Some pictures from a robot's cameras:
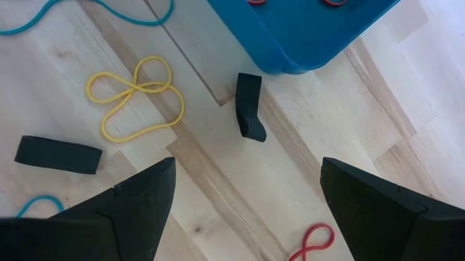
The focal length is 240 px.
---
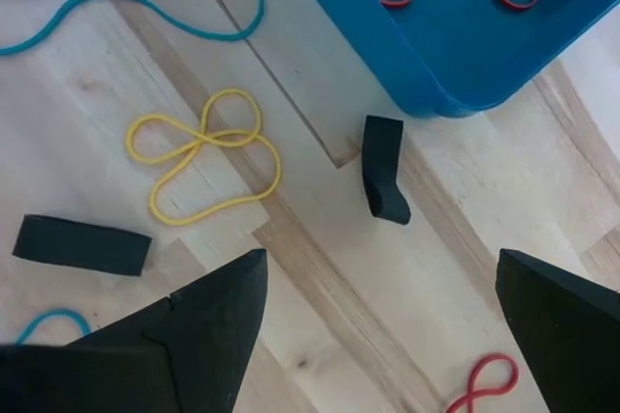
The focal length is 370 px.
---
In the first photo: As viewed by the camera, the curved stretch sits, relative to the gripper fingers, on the left.
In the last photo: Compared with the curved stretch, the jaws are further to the right in the image.
